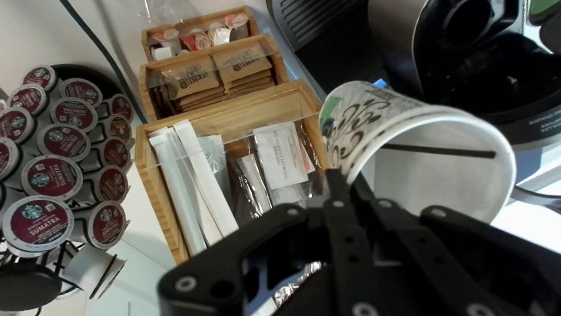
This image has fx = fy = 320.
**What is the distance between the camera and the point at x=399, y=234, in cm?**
10 cm from the camera.

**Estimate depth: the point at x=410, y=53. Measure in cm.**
Approximately 32 cm.

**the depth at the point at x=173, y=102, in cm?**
Somewhere near 39 cm.

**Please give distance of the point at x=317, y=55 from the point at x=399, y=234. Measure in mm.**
Straight line: 460 mm.

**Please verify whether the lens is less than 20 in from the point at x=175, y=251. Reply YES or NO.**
YES

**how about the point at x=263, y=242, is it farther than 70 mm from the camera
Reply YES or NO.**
YES

